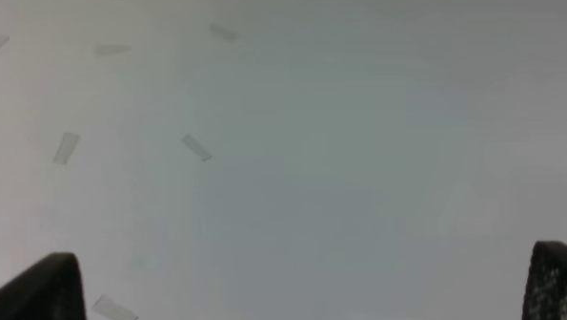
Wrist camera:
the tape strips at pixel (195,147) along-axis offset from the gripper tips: 324 mm.
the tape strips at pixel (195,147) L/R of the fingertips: Left.
